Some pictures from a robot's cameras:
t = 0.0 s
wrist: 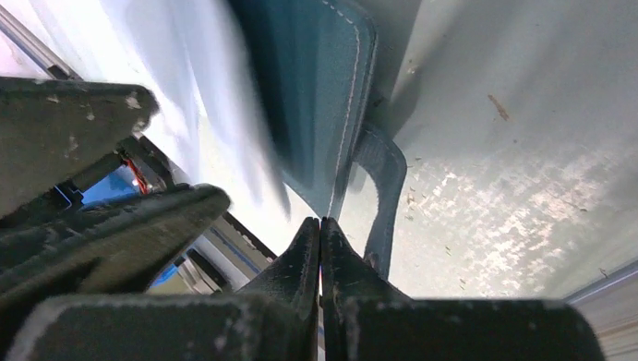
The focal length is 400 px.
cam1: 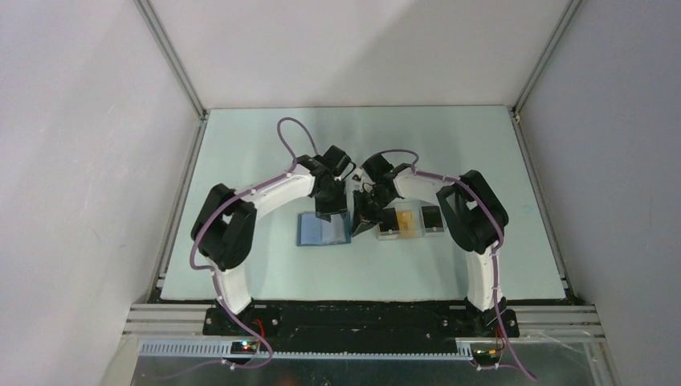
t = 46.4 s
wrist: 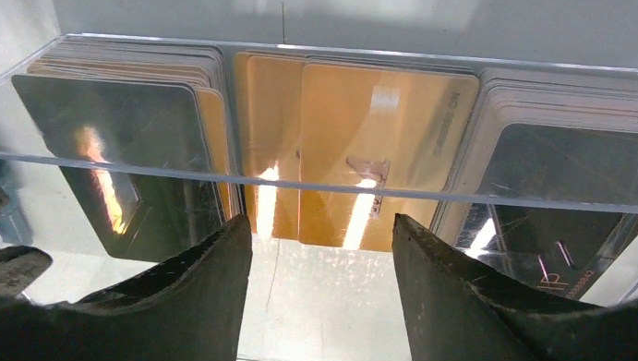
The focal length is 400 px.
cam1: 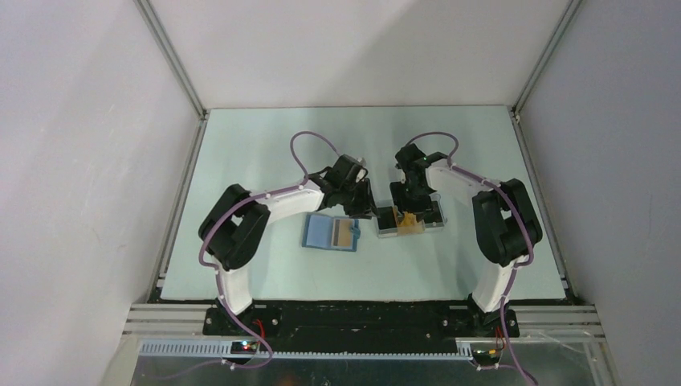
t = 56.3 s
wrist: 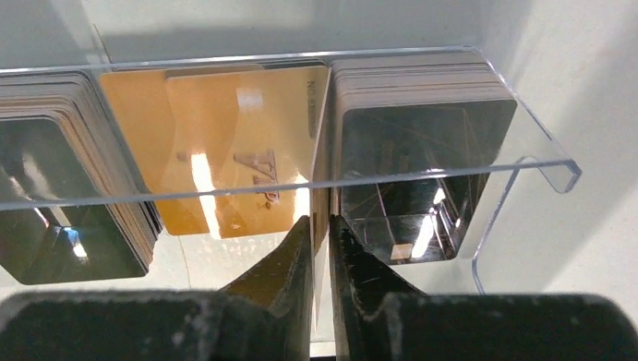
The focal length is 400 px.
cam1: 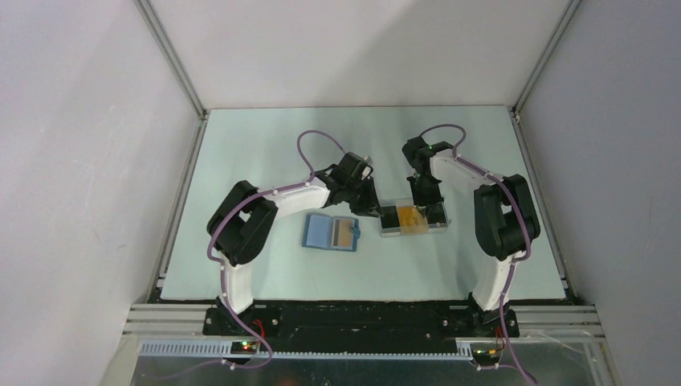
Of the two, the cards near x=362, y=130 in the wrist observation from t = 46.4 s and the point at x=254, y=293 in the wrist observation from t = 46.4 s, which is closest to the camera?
the cards near x=362, y=130 in the wrist observation from t = 46.4 s
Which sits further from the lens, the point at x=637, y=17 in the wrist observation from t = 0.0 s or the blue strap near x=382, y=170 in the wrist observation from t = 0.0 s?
the blue strap near x=382, y=170 in the wrist observation from t = 0.0 s
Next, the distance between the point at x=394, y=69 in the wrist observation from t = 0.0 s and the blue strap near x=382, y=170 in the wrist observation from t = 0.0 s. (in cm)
roughly 3.3 centimeters
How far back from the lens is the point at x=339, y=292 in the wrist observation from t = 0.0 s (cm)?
roughly 7.9 centimeters
